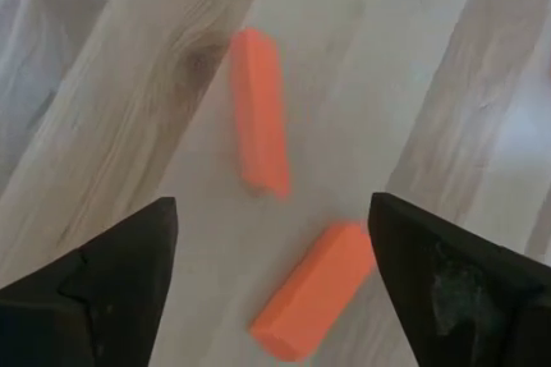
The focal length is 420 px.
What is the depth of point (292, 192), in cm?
16.3
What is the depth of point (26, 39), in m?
0.13
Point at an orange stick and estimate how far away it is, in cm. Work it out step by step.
Position in the image: (290, 327)
Edges: (293, 272), (342, 309)
Apparent span = √((342 − 293)² + (309 − 272)²) = 61 px
Real span ≈ 2.4 cm
Distance = focal length × real span ÷ apparent span = 420 × 2.4 ÷ 61 = 16.5 cm
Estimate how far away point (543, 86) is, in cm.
20.4
